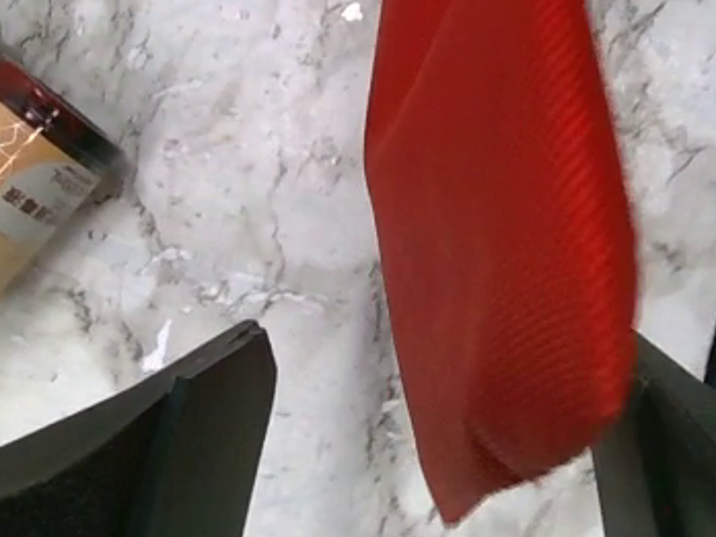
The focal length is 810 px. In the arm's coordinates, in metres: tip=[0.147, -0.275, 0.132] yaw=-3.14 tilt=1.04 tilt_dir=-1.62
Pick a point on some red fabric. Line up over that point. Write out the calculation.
Red fabric: pixel (490, 145)
Going straight down, the gripper lands at: (425, 337)
Gap right in the image ≈ 0.005 m
Gap up in the image ≈ 0.018 m
Image right, in the arm's axes = (cos(yaw), sin(yaw)) = (cos(-3.14), sin(-3.14)) = (-1.000, -0.002)
Image up, in the arm's axes = (-sin(yaw), cos(yaw)) = (0.002, -1.000)
Move = gap right * image right + gap up * image up = 0.005 * (-1.000, -0.002) + 0.018 * (0.002, -1.000) = (-0.005, -0.018) m
New position = tip + move = (0.147, -0.275) + (-0.005, -0.018) = (0.142, -0.293) m
Length of the move = sqrt((-0.005)^2 + (-0.018)^2) = 0.019 m
Lined up before moving (within 0.02 m)? 0.019 < 0.02, so yes
